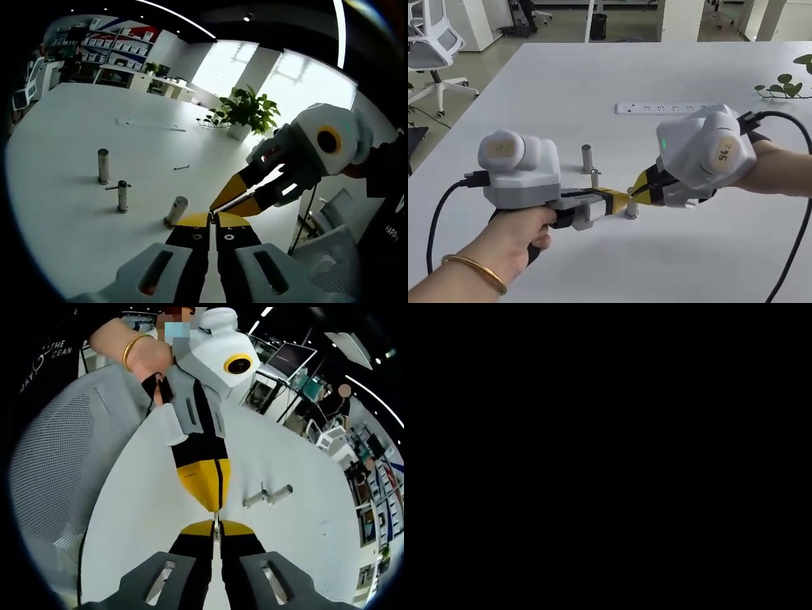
- Estimate the true distance between the loose cotter pin seen at (x=181, y=168) and the point at (x=172, y=197). Use feet.
= 0.3
- Report the depth value at the loose cotter pin seen at (x=181, y=168). Use feet.
= 1.1
- The point at (x=161, y=72) is how far from the point at (x=148, y=70)? Use feet.
= 1.8
- Looking at this photo, would you say the point at (x=230, y=51) is nearer to the camera than the point at (x=256, y=163)? Write 1 for yes and 0 for no.
= 0
